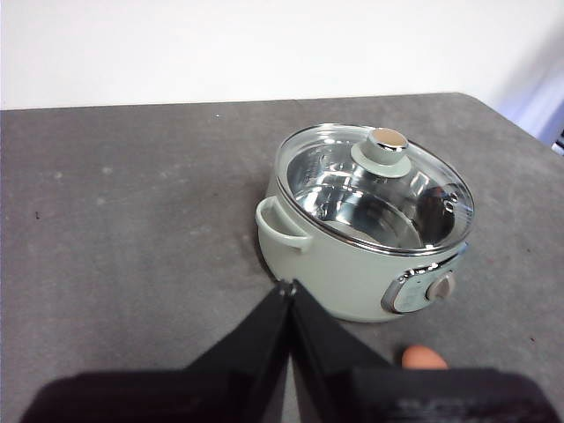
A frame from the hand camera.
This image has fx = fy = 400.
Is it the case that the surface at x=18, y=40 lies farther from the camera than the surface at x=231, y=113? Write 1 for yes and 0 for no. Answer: 0
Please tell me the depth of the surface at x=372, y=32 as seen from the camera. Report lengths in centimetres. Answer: approximately 88 cm
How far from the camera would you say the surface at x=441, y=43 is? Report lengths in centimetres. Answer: approximately 98 cm
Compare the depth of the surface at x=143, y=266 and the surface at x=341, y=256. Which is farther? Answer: the surface at x=143, y=266
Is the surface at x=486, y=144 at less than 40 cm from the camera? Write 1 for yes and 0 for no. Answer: 0
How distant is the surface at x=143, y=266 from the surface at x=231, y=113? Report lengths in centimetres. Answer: approximately 42 cm
